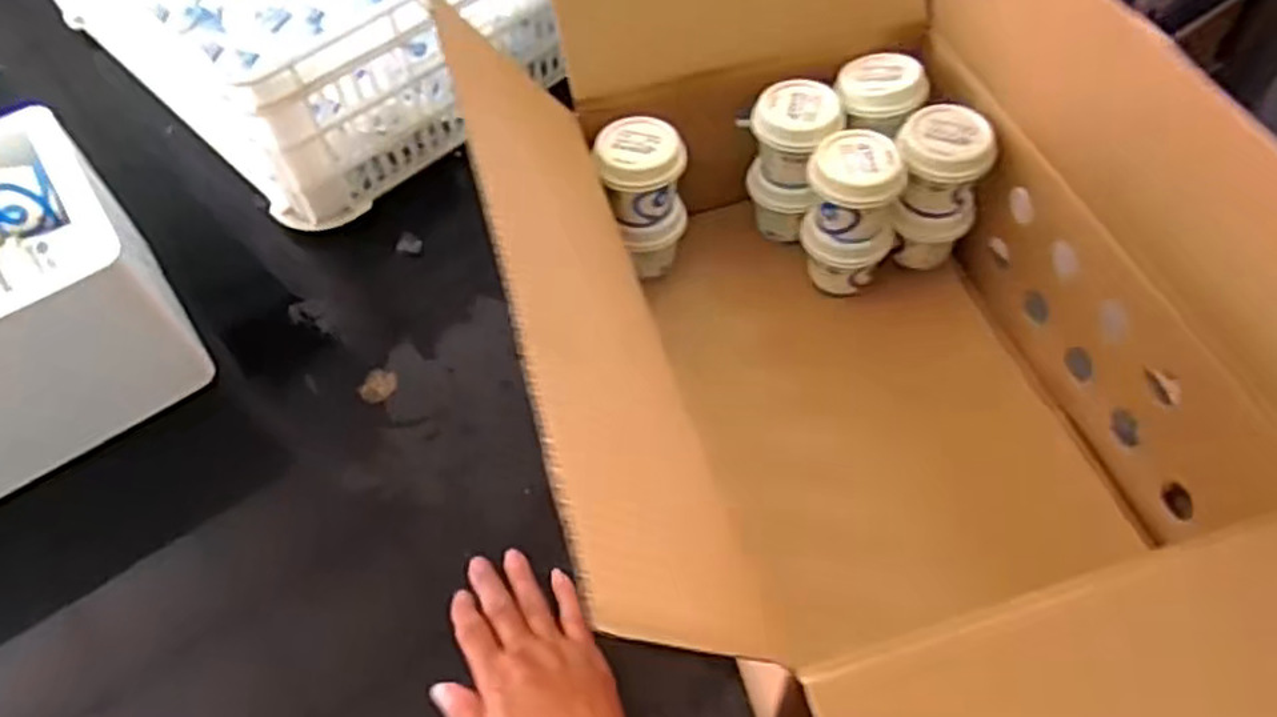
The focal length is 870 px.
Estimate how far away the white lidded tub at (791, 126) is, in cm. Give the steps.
Endpoints: (797, 79), (797, 187)
True size ≈ 8.8 cm
Size in pixels = 187 - 79 = 108 px
Distance = focal length × true size / size in pixels = 870 × 8.8 / 108 = 70.9 cm
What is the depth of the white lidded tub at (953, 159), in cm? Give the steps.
Endpoints: (942, 103), (942, 217)
True size ≈ 8.9 cm
Size in pixels = 217 - 103 = 114 px
Distance = focal length × true size / size in pixels = 870 × 8.9 / 114 = 67.9 cm
